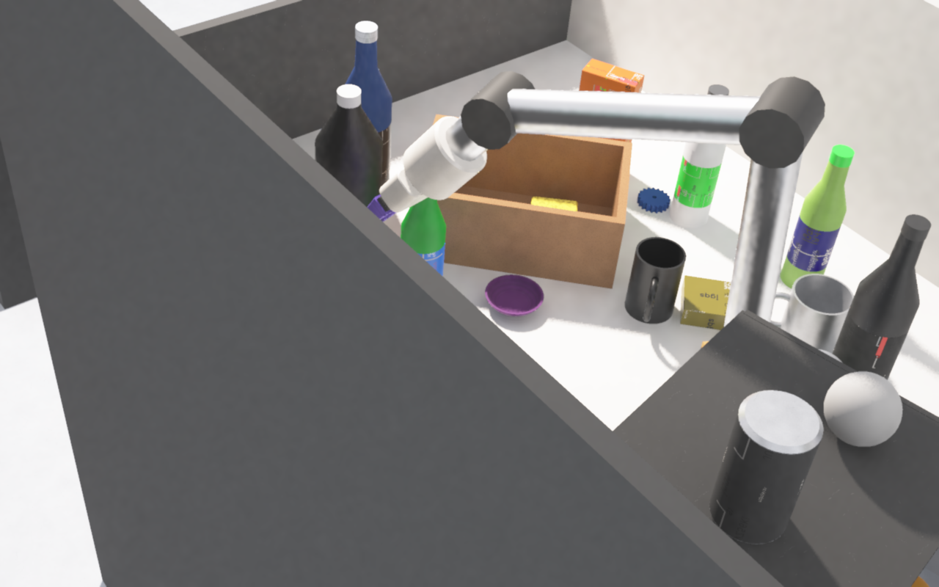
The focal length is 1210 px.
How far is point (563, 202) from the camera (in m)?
1.831
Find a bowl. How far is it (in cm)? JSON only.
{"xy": [514, 295], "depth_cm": 171.2}
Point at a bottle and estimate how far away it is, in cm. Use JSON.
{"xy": [884, 306], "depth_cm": 145.7}
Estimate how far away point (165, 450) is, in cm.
157.8
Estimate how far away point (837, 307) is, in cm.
166.8
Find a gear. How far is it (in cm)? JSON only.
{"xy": [653, 199], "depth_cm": 188.8}
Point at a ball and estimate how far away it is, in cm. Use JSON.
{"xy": [863, 409], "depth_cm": 104.4}
